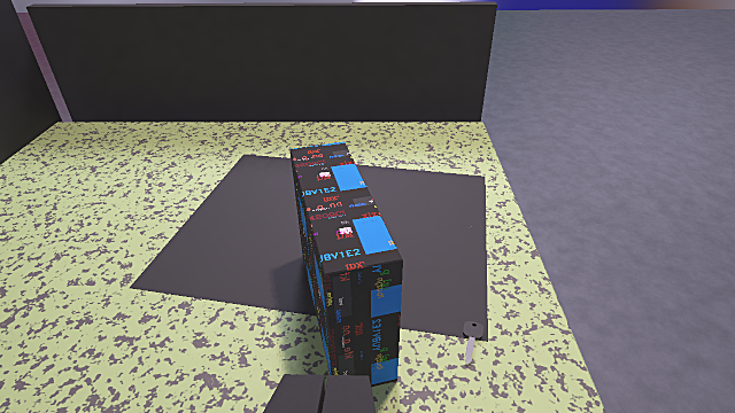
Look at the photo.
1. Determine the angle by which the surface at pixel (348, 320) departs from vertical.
around 0°
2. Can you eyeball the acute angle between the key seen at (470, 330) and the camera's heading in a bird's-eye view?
around 19°
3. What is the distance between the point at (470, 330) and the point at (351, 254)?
around 7.1 inches
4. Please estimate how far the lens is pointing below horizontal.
around 35°
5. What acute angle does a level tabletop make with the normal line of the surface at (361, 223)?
around 90°
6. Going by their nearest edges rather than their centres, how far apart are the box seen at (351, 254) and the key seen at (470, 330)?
around 2.5 inches
